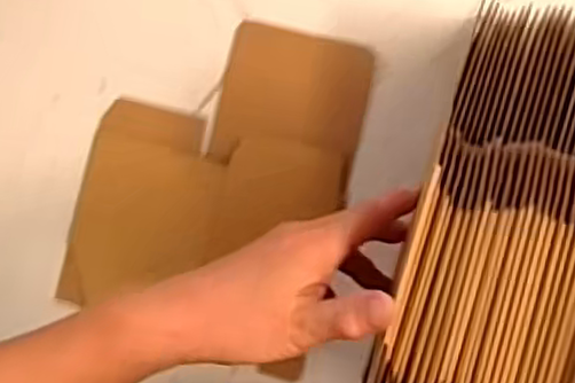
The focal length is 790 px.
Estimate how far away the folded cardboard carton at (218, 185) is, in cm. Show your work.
Endpoints: (57, 297), (372, 51)
Real size ≈ 30.9 cm
Apparent size = √((372 - 57)² + (297 - 51)²) = 400 px
Depth = focal length · real size / apparent size = 790 · 30.9 / 400 = 61.0 cm
